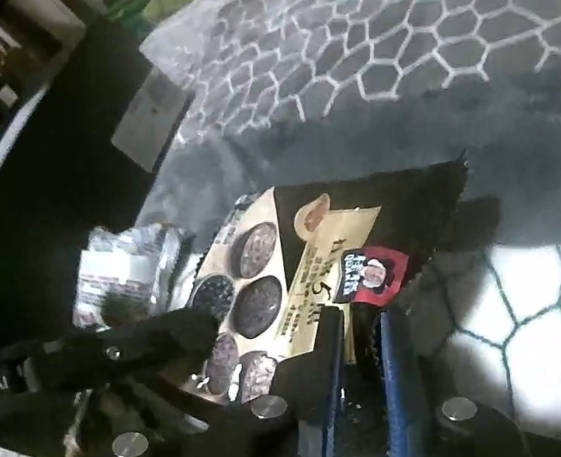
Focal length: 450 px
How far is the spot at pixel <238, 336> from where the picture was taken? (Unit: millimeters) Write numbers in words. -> One hundred sixty-six millimetres.
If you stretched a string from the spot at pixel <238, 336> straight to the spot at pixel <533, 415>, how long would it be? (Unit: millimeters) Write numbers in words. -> One hundred seven millimetres.
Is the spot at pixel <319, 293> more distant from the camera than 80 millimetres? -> Yes.
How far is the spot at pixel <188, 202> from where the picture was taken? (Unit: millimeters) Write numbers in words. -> Three hundred sixteen millimetres.
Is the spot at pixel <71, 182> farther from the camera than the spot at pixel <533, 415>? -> Yes.
